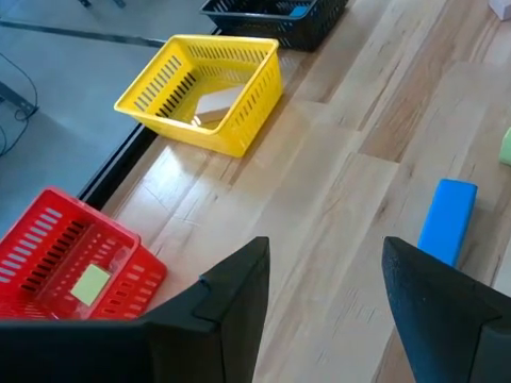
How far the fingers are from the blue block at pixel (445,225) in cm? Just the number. 14.2
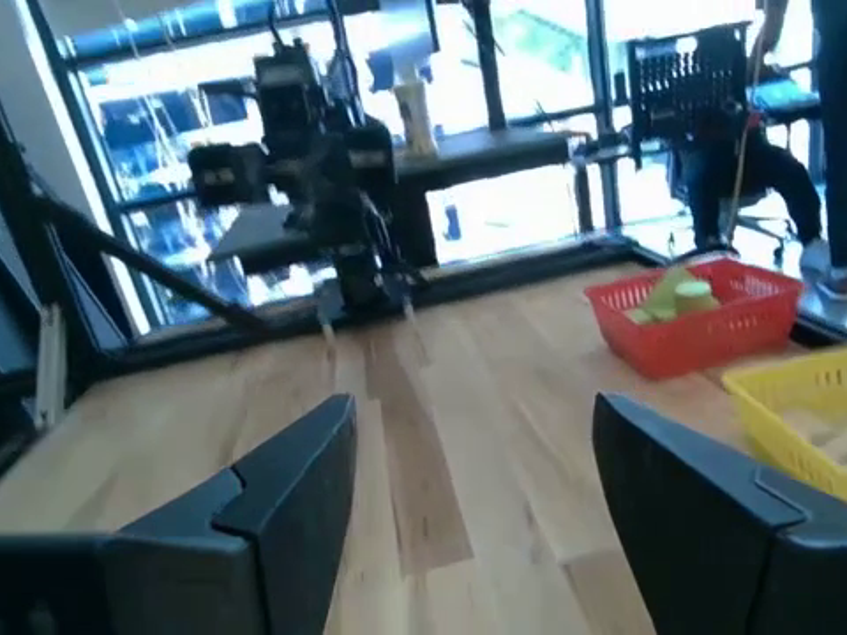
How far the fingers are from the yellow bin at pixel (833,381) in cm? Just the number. 35.5
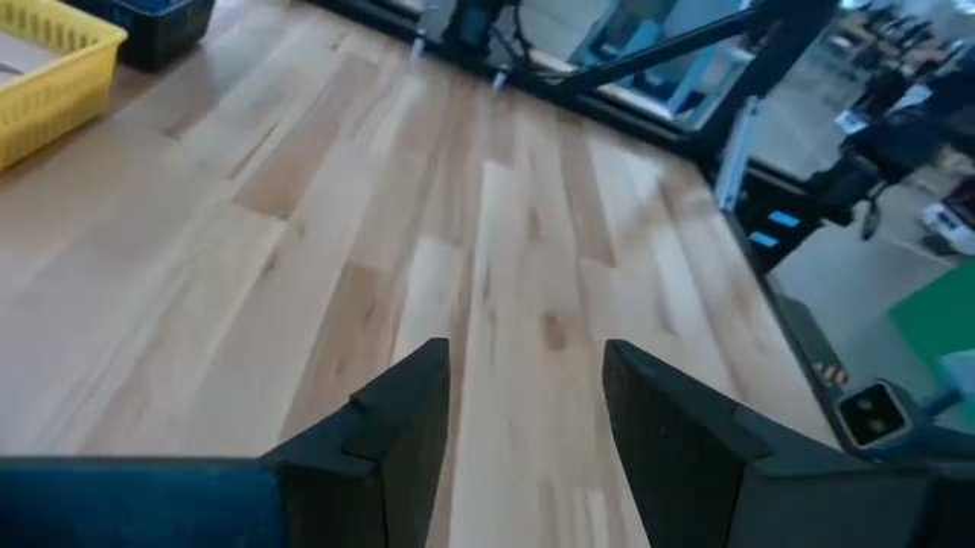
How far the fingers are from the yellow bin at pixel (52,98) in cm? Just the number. 32.8
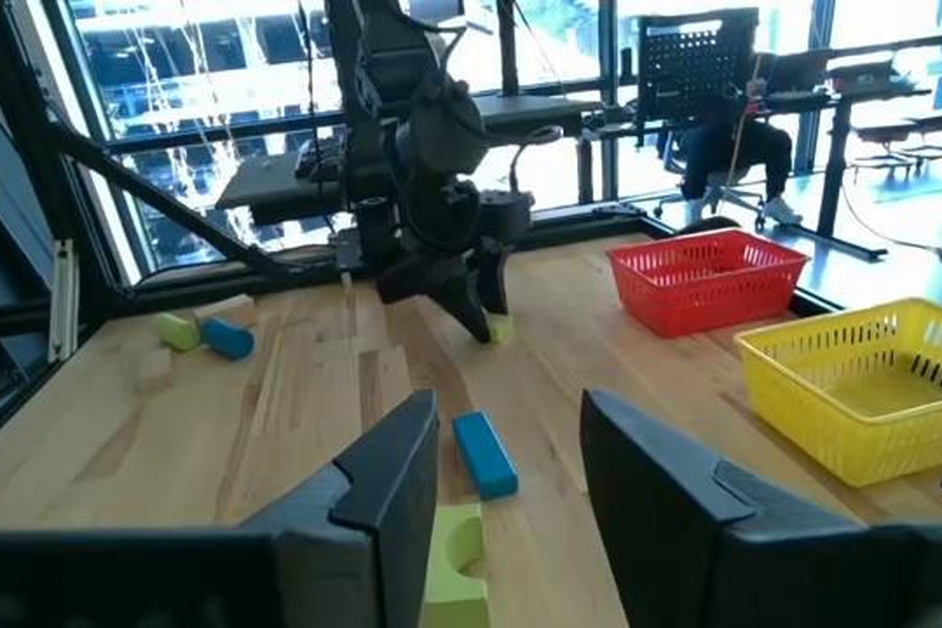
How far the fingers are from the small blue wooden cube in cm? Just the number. 25.0
